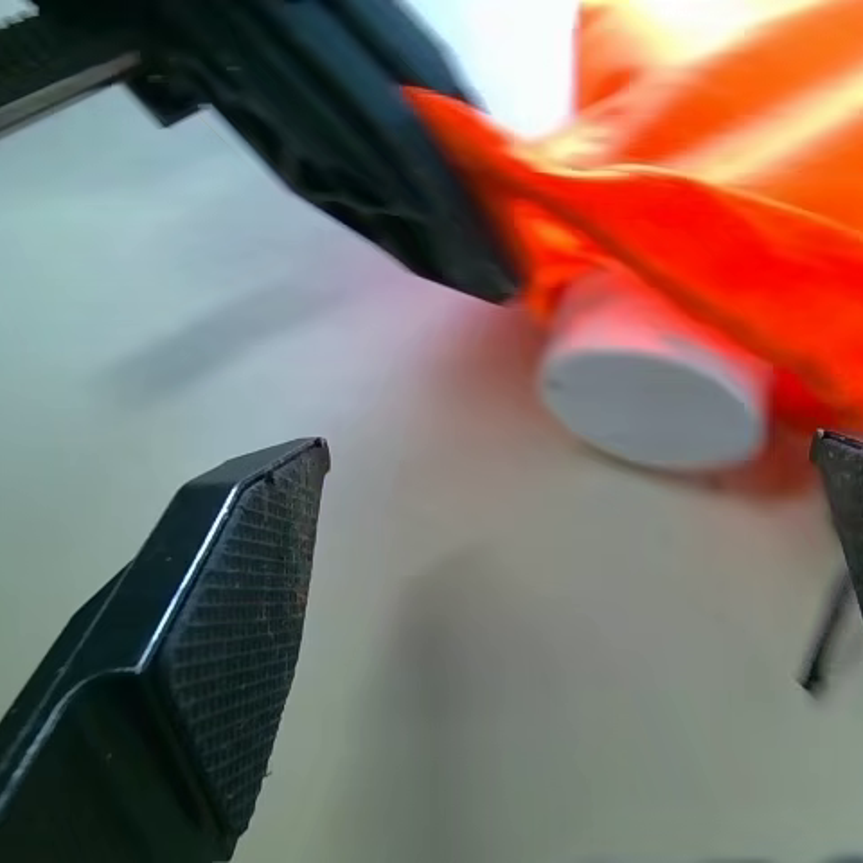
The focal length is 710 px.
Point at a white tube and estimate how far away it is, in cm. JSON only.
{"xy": [657, 385], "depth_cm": 11.4}
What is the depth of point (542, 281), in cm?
12.9
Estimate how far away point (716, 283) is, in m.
0.105
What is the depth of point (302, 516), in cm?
9.1
